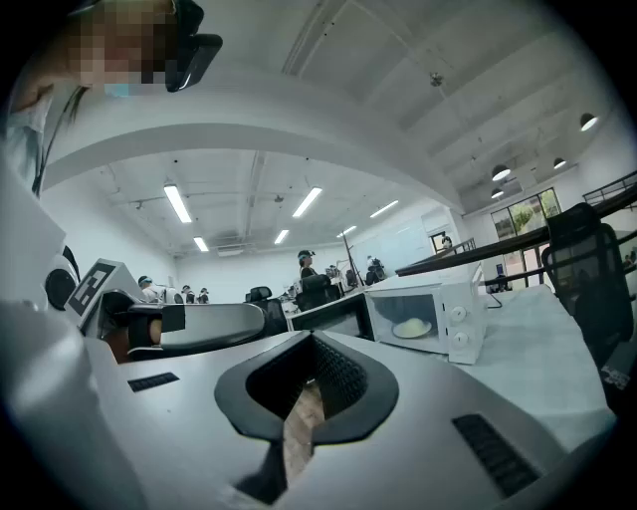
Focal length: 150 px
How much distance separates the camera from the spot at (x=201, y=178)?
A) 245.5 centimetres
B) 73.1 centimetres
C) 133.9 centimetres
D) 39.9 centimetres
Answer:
A)
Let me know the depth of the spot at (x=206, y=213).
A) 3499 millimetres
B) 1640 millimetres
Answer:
A)
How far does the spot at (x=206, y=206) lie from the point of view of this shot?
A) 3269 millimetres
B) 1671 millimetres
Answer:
A)
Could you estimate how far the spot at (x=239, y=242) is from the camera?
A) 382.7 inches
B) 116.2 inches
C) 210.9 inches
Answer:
C)
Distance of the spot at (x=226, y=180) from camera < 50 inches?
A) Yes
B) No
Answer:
B)
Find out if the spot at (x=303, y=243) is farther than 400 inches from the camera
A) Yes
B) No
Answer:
B)
